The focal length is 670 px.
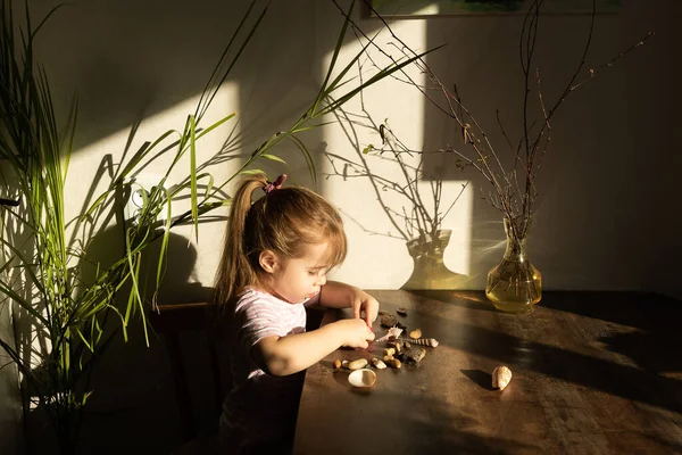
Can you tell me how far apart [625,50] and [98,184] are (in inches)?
58.3

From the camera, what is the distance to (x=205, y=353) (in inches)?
81.4

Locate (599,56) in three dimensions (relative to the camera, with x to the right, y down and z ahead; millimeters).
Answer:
(684, -452, 1778)

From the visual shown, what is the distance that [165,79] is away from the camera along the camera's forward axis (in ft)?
5.97

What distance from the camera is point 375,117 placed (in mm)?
1840

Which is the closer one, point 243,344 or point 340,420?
point 340,420

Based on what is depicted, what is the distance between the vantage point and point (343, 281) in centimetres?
197

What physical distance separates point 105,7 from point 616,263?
1573 mm

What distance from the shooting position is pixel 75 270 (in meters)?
1.95

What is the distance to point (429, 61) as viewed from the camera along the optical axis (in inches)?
70.6

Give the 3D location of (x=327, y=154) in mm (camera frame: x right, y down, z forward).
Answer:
(-36, -204, 1874)

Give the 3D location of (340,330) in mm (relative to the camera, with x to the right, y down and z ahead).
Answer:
(-1, 225, 1474)

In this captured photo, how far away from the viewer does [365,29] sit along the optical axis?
1.77 metres

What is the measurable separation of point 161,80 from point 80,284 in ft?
2.10

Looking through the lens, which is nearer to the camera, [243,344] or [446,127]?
[243,344]

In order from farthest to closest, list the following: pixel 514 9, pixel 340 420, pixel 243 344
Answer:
pixel 514 9, pixel 243 344, pixel 340 420

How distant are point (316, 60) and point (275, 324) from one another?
74 cm

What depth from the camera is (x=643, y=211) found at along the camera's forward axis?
189 cm

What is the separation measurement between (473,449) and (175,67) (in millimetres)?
1248

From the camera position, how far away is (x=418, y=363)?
1.45m

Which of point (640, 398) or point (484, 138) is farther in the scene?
point (484, 138)

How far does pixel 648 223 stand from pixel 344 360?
3.31ft

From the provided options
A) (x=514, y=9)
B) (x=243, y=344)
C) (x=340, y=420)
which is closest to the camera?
(x=340, y=420)
